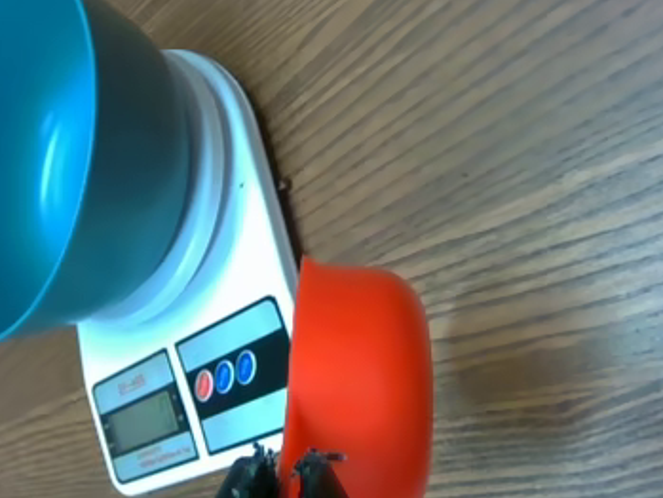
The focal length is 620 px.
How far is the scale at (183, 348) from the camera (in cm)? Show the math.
Actual span ≈ 20.9 cm
Edges: (171, 483), (210, 59)
Span in the image = √((210 - 171)² + (483 - 59)²) = 426 px
Distance = focal length × actual span / span in the image = 620 × 20.9 / 426 = 30.4 cm
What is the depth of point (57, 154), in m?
0.34
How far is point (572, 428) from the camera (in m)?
0.20
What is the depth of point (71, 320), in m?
0.26
